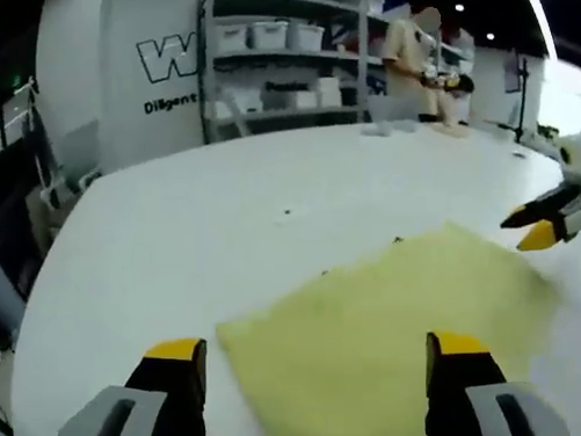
(1) camera to the person at column 423, row 57 longer than camera to the pale yellow garment at column 398, row 342?
Solution: yes
(2) camera to pixel column 253, row 187 longer than camera to the white table at column 225, row 216?
Solution: yes
(3) camera to pixel column 336, row 402 longer than camera to pixel column 225, row 350?
Solution: no
(4) camera to pixel column 331, row 237 longer than camera to pixel column 425, row 353?
Solution: yes
(5) camera to pixel column 285, row 59 longer than camera to pixel column 415, row 390?
Solution: yes
